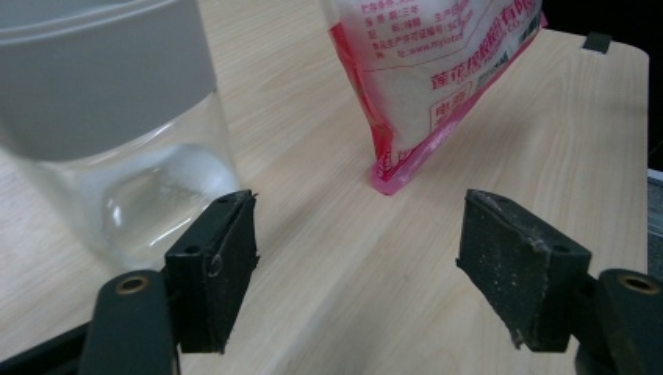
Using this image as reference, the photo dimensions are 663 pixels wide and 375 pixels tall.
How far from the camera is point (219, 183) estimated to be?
7.59 inches

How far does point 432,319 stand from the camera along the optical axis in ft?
0.46

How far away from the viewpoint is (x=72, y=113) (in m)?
0.09

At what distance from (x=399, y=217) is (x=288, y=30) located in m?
0.27

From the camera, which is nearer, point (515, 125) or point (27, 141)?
point (27, 141)

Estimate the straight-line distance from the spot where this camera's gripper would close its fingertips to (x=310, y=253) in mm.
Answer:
56

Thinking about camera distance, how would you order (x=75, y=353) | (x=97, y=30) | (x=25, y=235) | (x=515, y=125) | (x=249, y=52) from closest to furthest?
(x=75, y=353) < (x=97, y=30) < (x=25, y=235) < (x=515, y=125) < (x=249, y=52)

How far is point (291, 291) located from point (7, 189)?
17.3 cm

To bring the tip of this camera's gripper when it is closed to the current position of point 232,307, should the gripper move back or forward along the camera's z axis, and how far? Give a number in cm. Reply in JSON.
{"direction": "back", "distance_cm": 3.4}

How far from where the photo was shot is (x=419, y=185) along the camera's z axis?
0.20 m

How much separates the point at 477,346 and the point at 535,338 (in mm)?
69

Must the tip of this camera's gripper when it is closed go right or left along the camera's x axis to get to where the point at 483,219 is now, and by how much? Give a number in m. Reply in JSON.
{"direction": "right", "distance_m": 0.030}

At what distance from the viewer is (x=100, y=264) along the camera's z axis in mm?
155

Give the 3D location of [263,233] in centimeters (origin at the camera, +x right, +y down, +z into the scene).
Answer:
(-3.4, 2.3, 16.9)

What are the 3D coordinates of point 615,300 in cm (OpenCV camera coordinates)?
(4.8, 1.9, 5.7)

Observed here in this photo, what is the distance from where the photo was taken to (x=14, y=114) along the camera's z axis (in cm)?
9.0

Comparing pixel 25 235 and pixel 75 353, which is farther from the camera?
pixel 25 235

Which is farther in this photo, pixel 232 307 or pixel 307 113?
pixel 307 113

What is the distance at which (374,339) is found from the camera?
13.3cm

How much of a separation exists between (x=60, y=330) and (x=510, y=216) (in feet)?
0.55

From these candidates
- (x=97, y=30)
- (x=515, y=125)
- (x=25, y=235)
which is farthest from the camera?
(x=515, y=125)

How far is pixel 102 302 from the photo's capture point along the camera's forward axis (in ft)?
0.20

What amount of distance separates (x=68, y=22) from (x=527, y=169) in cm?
22.4

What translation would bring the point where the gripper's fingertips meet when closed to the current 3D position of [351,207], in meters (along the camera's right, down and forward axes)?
(0.001, 0.003, 0.069)

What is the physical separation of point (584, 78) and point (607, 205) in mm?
163

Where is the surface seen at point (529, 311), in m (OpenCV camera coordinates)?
(0.042, 0.027, 0.072)

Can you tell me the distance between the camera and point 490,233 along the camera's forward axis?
85mm
